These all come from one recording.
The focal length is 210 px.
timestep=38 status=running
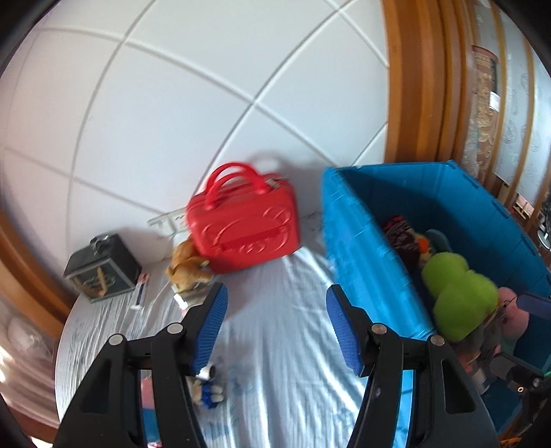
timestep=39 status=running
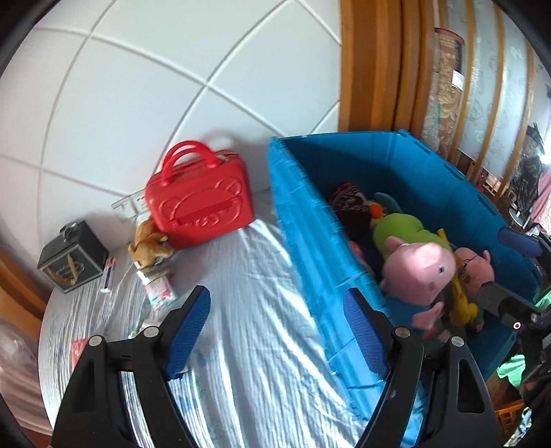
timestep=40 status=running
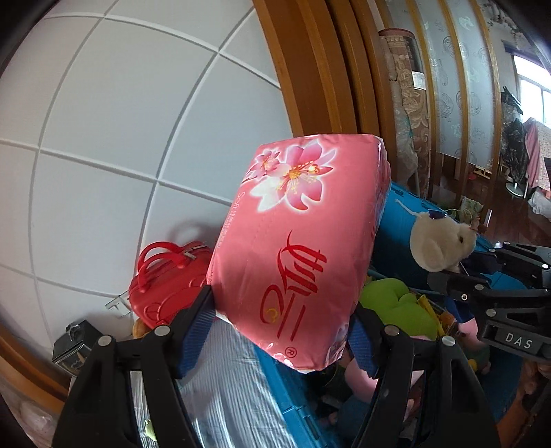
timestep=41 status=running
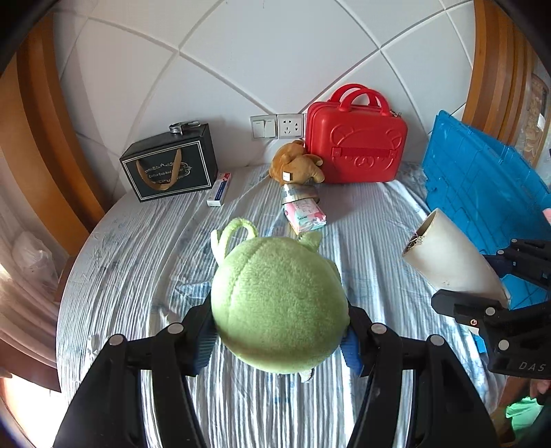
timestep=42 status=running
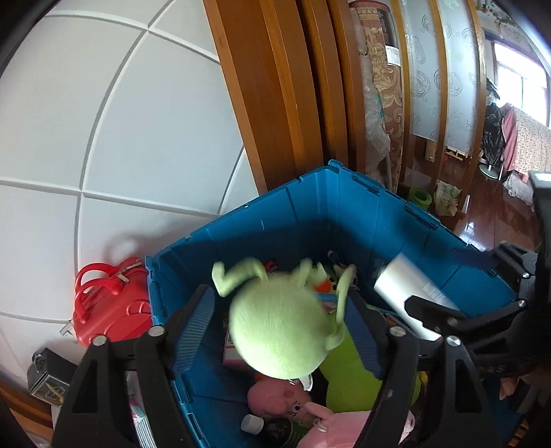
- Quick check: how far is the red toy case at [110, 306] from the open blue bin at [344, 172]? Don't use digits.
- Fifty-seven centimetres
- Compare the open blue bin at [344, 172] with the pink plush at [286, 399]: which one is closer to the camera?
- The pink plush
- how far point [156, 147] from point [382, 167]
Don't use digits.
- Ninety-one centimetres
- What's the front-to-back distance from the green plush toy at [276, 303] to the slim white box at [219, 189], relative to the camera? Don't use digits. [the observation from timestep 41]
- Fifty-one centimetres
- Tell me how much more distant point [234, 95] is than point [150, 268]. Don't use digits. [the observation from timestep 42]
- Twelve centimetres
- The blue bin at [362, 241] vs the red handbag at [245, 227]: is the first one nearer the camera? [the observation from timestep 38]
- Yes
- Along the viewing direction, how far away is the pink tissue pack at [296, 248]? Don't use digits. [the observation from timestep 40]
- Nine centimetres
